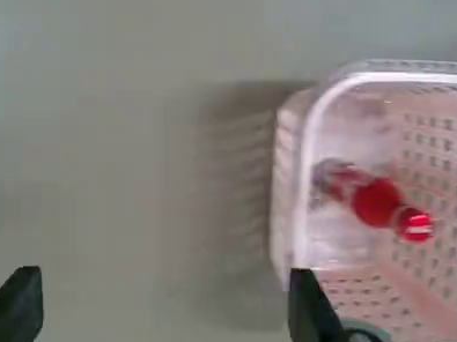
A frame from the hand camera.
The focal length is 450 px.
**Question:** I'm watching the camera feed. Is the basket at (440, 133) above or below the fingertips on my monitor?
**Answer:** In the camera image, the basket at (440, 133) is above the fingertips.

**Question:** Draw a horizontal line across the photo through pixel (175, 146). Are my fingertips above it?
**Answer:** No.

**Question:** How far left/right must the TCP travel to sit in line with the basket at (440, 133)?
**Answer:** Just about 263 mm to the right.

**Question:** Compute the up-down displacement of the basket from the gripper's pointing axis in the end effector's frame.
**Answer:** 9 mm up.

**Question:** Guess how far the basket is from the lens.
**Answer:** It's roughly 467 mm from the lens.

